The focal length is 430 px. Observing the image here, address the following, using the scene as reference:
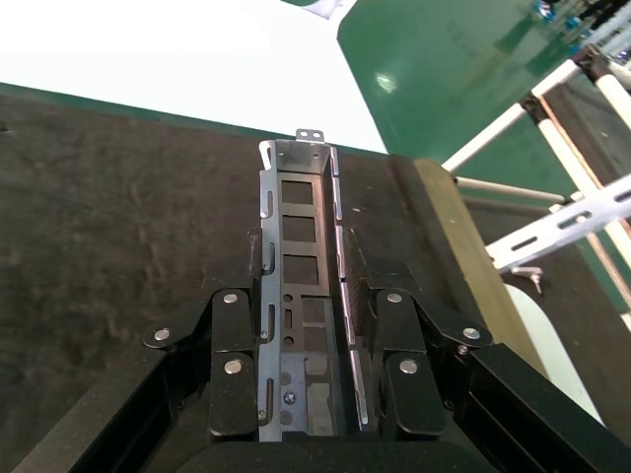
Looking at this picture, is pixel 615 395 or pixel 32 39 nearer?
pixel 32 39

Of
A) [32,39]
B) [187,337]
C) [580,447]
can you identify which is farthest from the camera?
[32,39]

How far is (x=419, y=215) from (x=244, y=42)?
1.032 feet

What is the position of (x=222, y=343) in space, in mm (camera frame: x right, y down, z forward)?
(-22, 25, 100)

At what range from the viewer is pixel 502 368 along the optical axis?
10.1cm

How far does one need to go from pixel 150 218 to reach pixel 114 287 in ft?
0.139

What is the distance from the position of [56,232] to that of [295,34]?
0.512m

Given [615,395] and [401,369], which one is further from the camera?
[615,395]

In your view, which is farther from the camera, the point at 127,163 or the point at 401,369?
the point at 127,163

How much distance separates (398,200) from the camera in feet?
1.084

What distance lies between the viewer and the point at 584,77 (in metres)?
0.930

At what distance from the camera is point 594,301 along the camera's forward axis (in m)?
1.324

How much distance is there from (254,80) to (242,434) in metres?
0.453

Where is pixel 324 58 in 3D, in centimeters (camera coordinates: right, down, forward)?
(1.2, -25.9, 63.0)

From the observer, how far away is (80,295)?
17.1 centimetres

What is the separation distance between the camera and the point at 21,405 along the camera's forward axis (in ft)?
0.461

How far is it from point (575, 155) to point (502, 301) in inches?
26.24

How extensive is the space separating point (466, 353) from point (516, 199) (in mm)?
1432

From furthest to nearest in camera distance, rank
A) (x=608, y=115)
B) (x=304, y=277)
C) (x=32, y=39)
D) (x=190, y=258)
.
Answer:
1. (x=608, y=115)
2. (x=32, y=39)
3. (x=190, y=258)
4. (x=304, y=277)

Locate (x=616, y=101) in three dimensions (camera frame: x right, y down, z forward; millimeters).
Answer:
(549, -248, 833)

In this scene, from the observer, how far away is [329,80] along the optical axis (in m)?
0.605

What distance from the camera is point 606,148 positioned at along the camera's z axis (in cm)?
84.0

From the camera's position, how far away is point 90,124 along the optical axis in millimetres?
218
